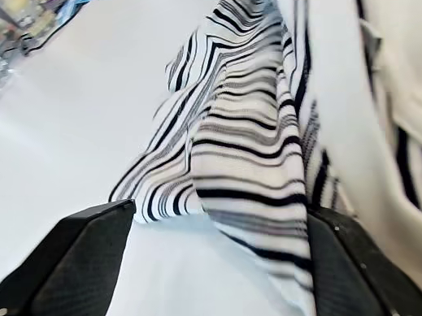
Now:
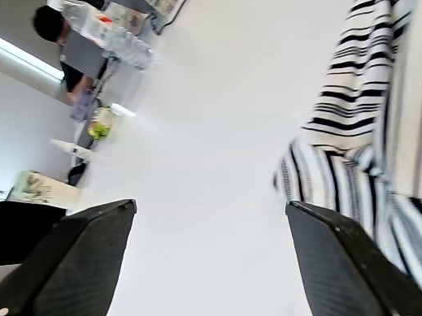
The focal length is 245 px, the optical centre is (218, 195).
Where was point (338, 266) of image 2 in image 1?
on the gripper
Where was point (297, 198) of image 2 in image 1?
hidden
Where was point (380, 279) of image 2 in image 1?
on the gripper
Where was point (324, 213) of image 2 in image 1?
on the gripper
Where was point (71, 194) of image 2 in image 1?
out of view
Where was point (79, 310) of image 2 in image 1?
on the gripper
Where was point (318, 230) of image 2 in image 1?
on the gripper
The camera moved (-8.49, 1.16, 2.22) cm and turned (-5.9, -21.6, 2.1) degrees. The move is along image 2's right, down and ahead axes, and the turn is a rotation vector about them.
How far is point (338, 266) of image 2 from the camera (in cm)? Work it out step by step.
Match in image 1: it moves with the camera, so can't triangulate
Depth by eye ≈ 6.3 cm
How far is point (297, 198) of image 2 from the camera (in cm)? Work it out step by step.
Match in image 1: hidden, so can't triangulate
Depth by eye ≈ 17.8 cm
